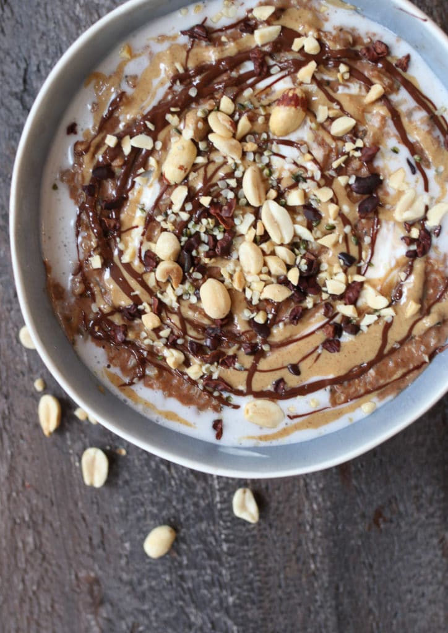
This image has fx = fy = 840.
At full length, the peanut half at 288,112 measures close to 1.6 centimetres.
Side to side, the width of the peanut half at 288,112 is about 0.9 centimetres.
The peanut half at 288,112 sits 25.4 centimetres from the camera.
